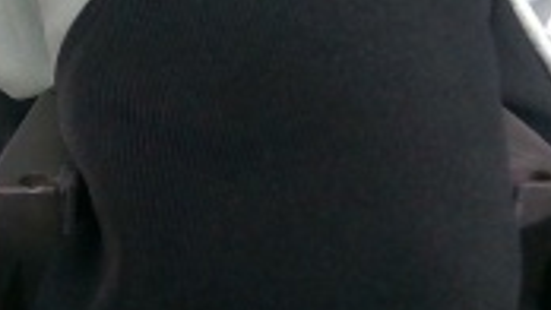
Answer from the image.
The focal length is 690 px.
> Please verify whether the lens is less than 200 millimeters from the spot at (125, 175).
yes
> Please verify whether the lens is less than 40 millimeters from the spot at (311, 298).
no
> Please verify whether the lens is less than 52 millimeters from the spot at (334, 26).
no
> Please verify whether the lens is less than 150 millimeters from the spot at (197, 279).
yes
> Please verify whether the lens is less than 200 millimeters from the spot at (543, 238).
yes
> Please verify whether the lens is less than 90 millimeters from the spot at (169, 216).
yes
